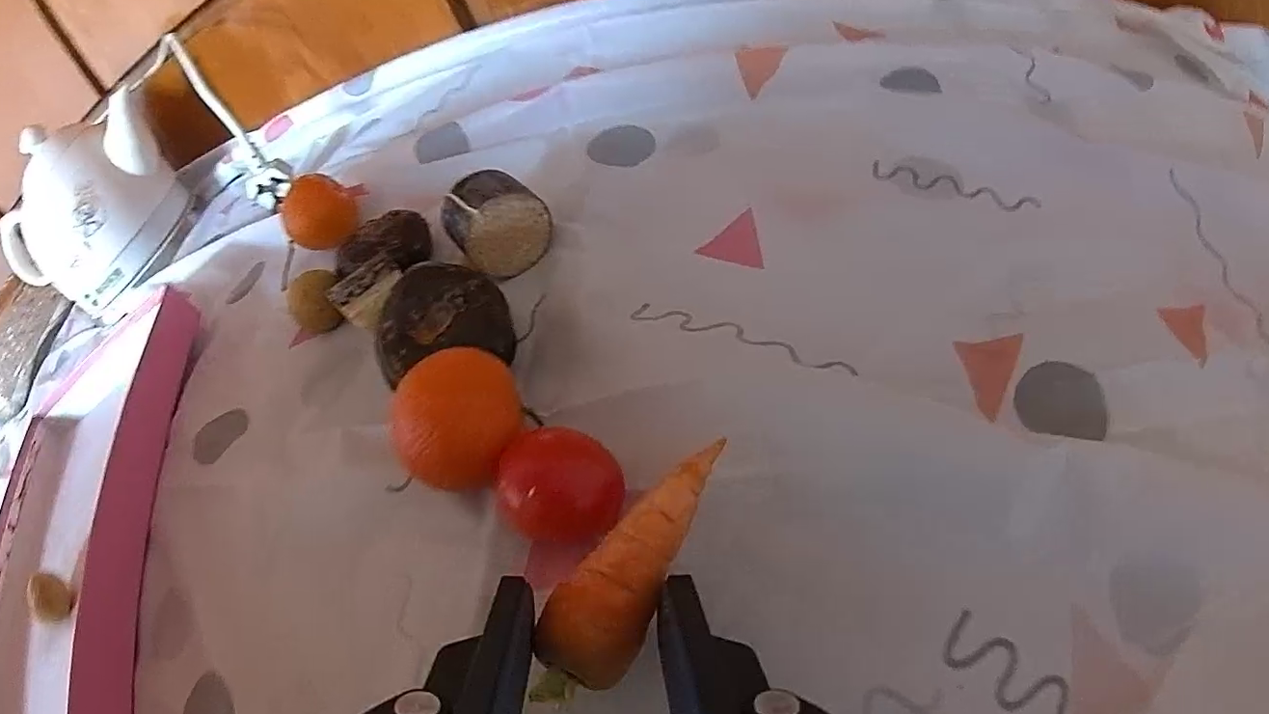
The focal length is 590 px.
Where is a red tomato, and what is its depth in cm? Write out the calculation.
Location: (555, 482)
Edges: (495, 483), (624, 483)
Size in pixels = 624 - 495 = 129 px
Actual size ≈ 3.1 cm
Depth = focal length · actual size / size in pixels = 590 · 3.1 / 129 = 14.2 cm
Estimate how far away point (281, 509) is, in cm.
18.4
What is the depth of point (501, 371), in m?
0.151
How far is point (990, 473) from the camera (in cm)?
12.3
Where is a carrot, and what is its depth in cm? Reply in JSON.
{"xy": [593, 626], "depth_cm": 11.3}
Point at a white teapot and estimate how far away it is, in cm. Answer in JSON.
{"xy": [116, 173], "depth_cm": 32.5}
